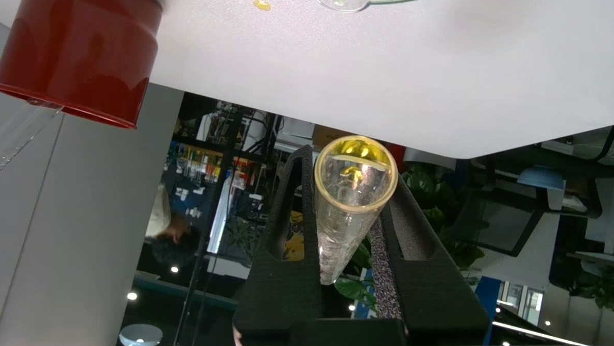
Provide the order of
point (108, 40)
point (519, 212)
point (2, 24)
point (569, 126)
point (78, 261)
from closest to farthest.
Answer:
point (108, 40) → point (569, 126) → point (2, 24) → point (78, 261) → point (519, 212)

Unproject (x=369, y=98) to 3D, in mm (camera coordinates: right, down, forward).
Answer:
(61, -73, 322)

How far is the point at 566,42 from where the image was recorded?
161 mm

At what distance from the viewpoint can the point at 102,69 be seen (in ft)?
0.664

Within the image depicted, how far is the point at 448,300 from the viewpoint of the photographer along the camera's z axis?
0.071 meters

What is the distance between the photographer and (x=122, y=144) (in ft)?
2.288

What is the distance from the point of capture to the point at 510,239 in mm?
2133

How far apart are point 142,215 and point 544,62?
0.907 m

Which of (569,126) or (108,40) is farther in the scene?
(569,126)

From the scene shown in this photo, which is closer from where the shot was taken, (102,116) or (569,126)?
(102,116)

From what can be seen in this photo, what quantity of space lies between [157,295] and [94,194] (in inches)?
114.96

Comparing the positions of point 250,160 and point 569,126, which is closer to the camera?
point 569,126

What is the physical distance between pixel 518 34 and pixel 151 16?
22.7 cm

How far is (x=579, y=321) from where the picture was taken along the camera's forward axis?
2.967m

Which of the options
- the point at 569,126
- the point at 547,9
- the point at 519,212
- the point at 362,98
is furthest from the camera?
the point at 519,212

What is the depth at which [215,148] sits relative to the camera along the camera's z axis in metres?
2.045

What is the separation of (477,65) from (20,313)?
28.50 inches

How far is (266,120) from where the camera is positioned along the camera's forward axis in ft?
8.716

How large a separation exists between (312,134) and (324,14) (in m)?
2.533

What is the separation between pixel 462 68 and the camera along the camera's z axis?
0.214 meters

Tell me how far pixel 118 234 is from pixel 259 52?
2.215ft

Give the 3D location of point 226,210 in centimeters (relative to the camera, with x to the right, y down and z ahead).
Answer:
(-58.4, 27.3, 242.4)

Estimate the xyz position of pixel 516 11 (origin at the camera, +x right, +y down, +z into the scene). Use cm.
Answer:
(9.7, -7.4, 15.0)
